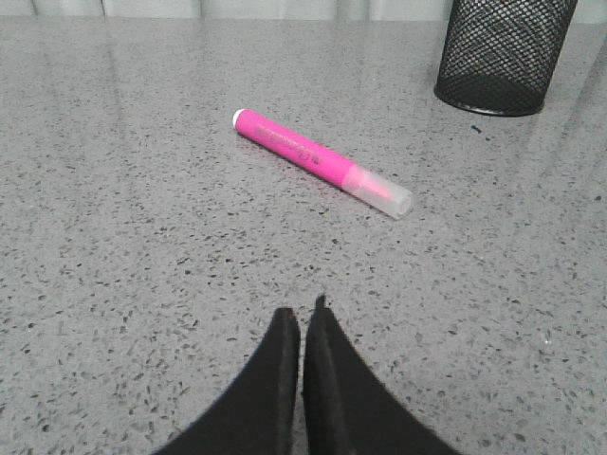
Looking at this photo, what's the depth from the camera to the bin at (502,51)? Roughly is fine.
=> 33 cm from the camera.
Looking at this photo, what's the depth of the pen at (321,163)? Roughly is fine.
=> 25 cm from the camera.
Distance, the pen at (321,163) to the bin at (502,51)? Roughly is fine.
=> Roughly 17 cm in a straight line.
